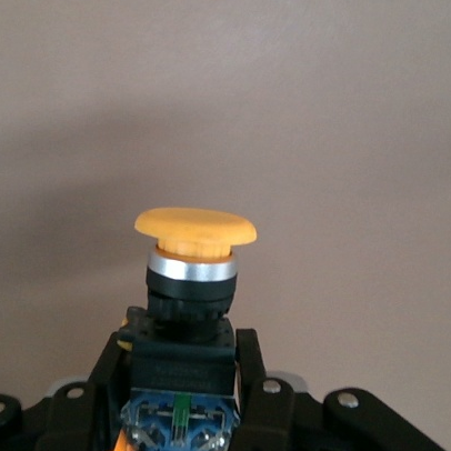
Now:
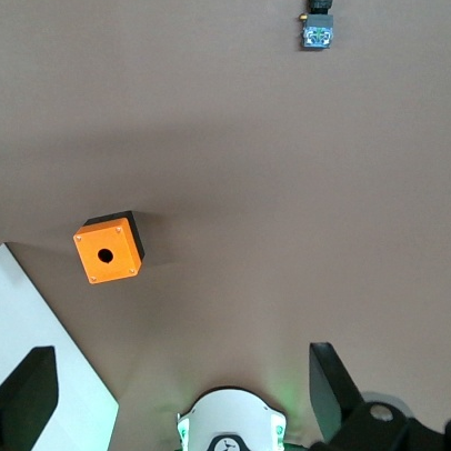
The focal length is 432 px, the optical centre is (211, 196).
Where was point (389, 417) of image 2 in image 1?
on the gripper
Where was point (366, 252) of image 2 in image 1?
[437, 412]
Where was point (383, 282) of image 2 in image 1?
out of view
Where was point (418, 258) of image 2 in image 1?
out of view
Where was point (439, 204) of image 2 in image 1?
out of view
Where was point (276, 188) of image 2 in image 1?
[314, 352]
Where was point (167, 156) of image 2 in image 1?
hidden
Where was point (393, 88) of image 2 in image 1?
out of view
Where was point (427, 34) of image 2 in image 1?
out of view
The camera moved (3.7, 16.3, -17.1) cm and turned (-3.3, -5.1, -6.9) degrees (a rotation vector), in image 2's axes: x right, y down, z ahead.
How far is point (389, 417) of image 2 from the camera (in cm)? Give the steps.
In image 1: it moves with the camera, so can't triangulate
Depth by eye ≈ 10.2 cm
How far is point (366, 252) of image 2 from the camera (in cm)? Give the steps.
In image 1: (437, 412)
Lens distortion: small
Corrected for the turn = (437, 412) rotated by (3.3, 5.1, 6.9) degrees = (453, 419)
Parallax in y = 419 − 252 = 167 px
Pixels from centre = 419 − 196 = 223 px
Depth = (focal length × move down − pixels from centre × move ahead) ÷ parallax = (432 × 16.3 − 223 × (-17.1)) ÷ 167 = (7041.6 − (-3813.3)) ÷ 167 = 10854.9 ÷ 167 = 65.0 cm
